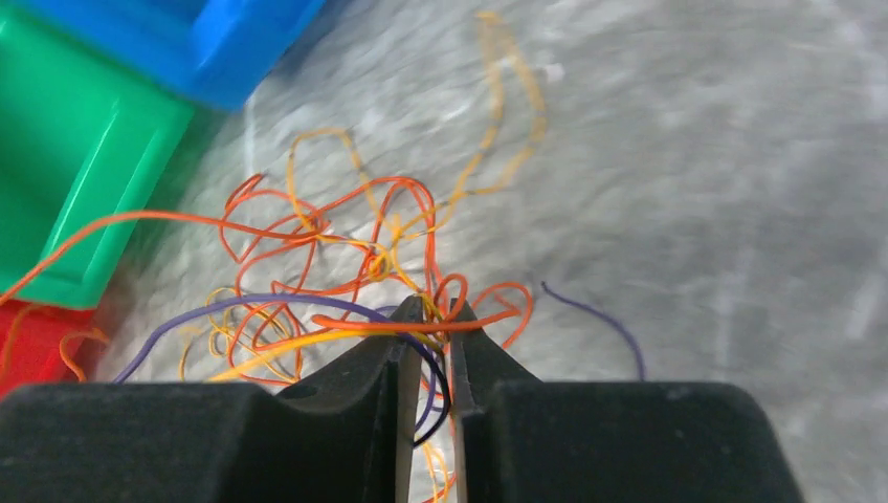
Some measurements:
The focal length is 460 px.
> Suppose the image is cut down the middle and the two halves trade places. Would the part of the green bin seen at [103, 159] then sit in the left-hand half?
No
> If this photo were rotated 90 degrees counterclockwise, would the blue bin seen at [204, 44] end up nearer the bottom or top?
Bottom
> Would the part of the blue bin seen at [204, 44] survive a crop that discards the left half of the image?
No
